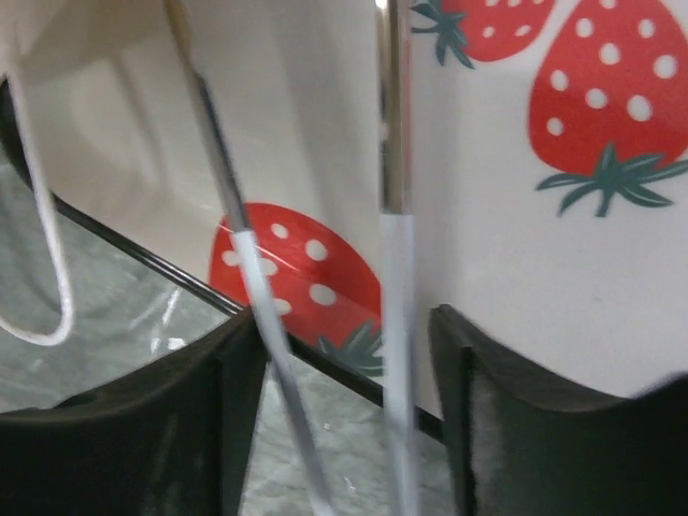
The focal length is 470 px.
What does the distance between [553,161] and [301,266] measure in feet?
0.29

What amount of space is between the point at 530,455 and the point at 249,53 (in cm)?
16.0

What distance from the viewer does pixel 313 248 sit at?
16.3cm

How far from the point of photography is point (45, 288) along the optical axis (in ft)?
0.67

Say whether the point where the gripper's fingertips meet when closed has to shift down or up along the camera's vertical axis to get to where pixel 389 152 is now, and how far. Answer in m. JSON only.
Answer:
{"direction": "up", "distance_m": 0.052}

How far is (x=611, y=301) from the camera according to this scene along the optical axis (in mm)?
138

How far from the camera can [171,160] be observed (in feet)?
0.57

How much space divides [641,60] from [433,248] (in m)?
0.08

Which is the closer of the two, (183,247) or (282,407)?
(282,407)

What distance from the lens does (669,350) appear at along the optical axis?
0.443ft

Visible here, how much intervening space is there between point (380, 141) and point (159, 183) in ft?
0.28

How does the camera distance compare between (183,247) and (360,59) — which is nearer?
(360,59)

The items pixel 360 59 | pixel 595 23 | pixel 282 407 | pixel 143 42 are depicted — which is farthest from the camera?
pixel 143 42

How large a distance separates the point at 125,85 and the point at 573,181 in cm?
16.0

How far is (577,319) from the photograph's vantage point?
0.14m

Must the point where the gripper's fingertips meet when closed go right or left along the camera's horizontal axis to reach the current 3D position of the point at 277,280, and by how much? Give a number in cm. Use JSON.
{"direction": "left", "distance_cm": 2.5}

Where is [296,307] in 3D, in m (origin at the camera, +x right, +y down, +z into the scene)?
(-0.016, 0.017, 0.161)

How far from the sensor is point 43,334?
0.683 feet

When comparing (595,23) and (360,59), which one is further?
(360,59)

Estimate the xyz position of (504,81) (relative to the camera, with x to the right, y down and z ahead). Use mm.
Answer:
(49, -53, 138)

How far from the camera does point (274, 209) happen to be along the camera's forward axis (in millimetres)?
165

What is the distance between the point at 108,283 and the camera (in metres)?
0.19

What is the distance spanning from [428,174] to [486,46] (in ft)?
0.14

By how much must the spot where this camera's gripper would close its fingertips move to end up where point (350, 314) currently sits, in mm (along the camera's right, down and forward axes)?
(1, 1, 11)

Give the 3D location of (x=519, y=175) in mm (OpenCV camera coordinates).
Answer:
(54, -25, 141)

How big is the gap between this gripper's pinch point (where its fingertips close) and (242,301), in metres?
0.04

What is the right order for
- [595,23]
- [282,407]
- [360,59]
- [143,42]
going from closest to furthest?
[282,407] < [595,23] < [360,59] < [143,42]
